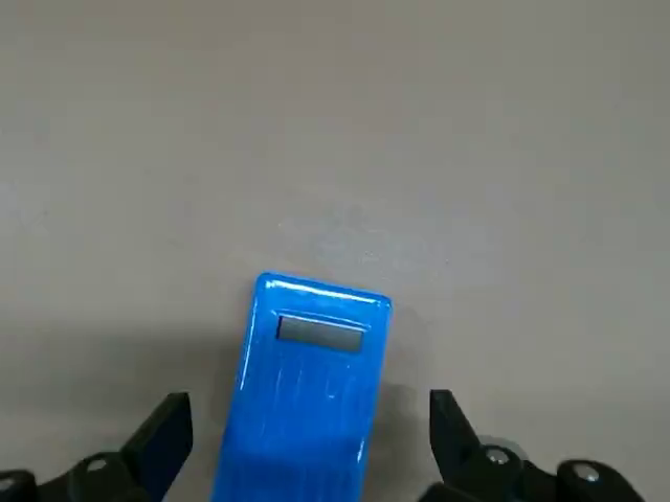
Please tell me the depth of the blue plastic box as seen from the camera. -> Roughly 5.5 inches.
